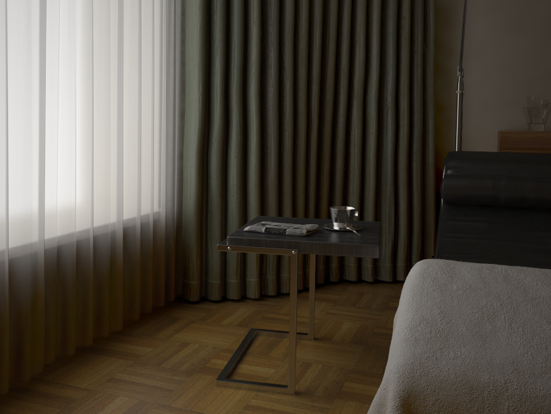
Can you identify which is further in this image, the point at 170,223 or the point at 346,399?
the point at 170,223

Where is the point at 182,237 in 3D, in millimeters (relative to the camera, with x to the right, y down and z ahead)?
(-470, 152, 3024)

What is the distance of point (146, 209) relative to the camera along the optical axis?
8.81ft

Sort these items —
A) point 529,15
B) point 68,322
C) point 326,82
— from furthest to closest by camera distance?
point 529,15 > point 326,82 > point 68,322

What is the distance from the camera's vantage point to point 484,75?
11.8ft

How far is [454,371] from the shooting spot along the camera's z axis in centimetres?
137

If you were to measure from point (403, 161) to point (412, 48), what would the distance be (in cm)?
66

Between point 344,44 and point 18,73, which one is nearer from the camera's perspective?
point 18,73

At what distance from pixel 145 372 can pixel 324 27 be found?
2.00m

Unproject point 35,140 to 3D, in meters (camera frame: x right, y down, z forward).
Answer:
(-0.81, -0.22, 1.97)

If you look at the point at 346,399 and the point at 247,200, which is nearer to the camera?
the point at 346,399

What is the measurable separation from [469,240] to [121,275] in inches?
56.9

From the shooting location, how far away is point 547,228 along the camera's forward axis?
246 centimetres

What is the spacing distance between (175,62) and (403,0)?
1.42 meters

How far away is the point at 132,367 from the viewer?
2249 millimetres

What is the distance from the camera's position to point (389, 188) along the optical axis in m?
3.43

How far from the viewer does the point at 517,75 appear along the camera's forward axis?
353 cm

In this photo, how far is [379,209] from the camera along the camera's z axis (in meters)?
3.48

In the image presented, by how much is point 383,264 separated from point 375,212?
306 mm

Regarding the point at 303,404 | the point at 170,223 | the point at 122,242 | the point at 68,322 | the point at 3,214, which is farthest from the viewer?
the point at 170,223

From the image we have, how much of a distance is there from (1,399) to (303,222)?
1225mm

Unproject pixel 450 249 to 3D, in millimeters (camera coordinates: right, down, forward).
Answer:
(707, 169, 2447)

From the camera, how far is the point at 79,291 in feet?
7.56
